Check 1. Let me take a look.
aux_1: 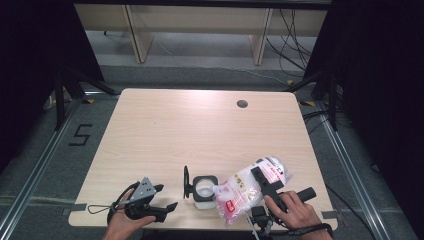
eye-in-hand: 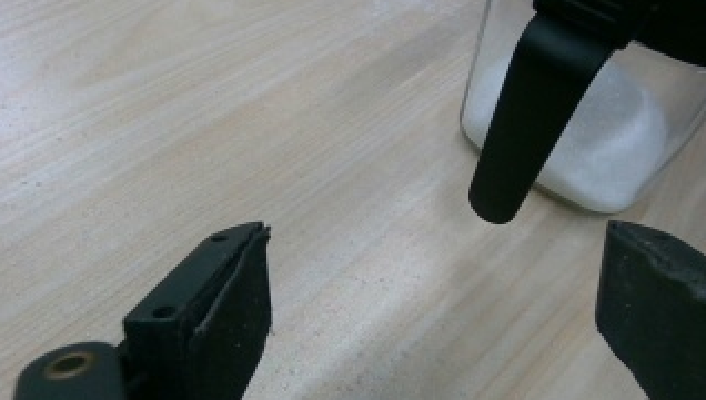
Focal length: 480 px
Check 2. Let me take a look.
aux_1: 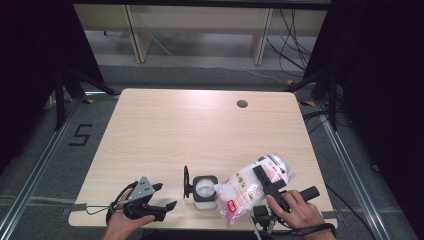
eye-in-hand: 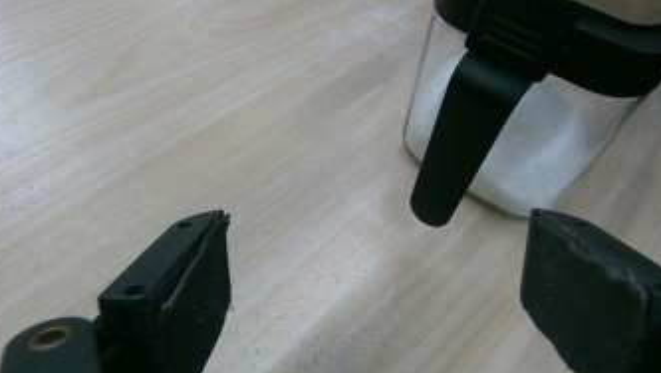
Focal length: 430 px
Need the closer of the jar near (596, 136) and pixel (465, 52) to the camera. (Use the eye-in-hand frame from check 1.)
The jar near (596, 136)

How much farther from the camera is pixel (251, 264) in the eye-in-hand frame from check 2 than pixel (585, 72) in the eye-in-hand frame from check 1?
5.3 centimeters

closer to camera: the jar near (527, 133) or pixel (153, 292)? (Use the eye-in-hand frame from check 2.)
Pixel (153, 292)

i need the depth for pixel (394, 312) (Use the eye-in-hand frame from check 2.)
14.7 centimeters

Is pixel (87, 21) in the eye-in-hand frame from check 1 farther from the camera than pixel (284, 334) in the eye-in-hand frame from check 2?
Yes

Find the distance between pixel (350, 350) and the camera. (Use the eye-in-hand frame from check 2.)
13.8 centimeters

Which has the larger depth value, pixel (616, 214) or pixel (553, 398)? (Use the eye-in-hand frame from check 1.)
Pixel (616, 214)

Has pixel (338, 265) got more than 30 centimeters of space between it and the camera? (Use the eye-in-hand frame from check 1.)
No

